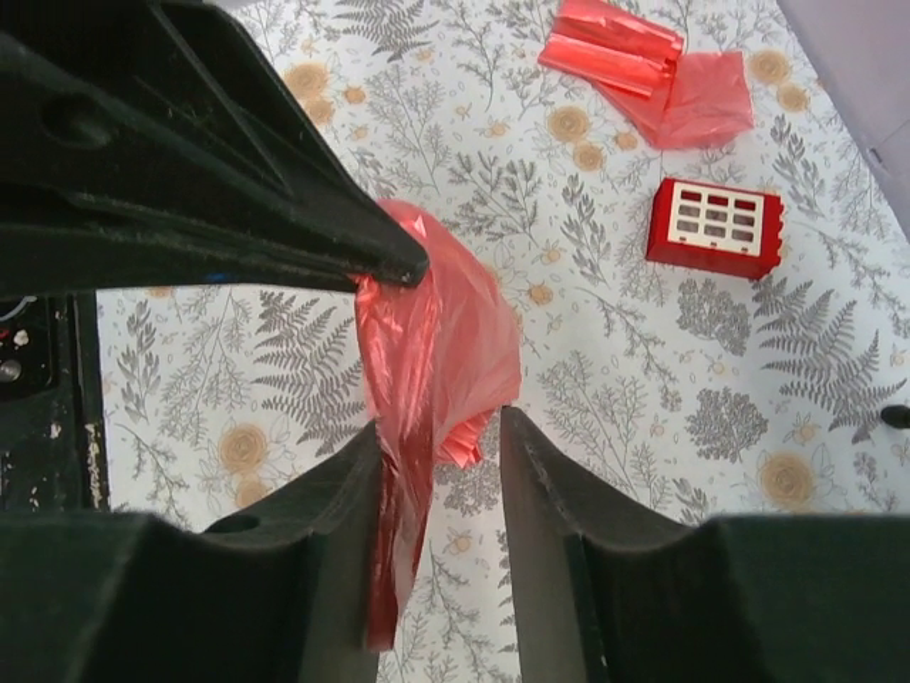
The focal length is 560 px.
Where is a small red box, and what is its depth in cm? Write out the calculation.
Location: (715, 228)
Edges: (652, 218), (780, 239)
Size in the image = sqrt((780 - 652)^2 + (239 - 218)^2) = 130 px
True size ≈ 10.1 cm
Distance from the camera = focal length * true size / size in the image = 560 * 10.1 / 130 = 43.5 cm
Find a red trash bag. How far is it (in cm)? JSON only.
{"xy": [437, 340], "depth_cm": 13.5}
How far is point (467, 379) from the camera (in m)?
0.15
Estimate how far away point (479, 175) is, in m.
0.51
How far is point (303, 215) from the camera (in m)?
0.12
